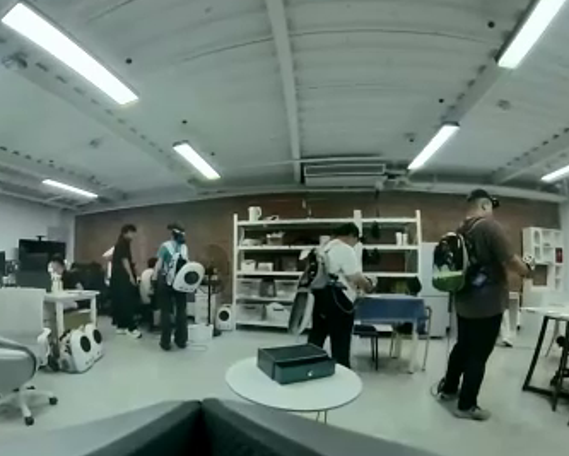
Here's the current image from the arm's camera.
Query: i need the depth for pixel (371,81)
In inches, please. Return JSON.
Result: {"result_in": 101.6}
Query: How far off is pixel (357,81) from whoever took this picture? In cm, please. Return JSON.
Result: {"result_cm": 258.0}
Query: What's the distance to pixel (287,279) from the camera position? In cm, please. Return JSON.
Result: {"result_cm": 438.9}
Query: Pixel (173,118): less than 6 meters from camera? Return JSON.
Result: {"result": true}
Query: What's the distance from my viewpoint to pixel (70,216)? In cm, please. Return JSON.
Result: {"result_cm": 499.1}
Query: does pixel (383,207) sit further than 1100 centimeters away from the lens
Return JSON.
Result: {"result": false}
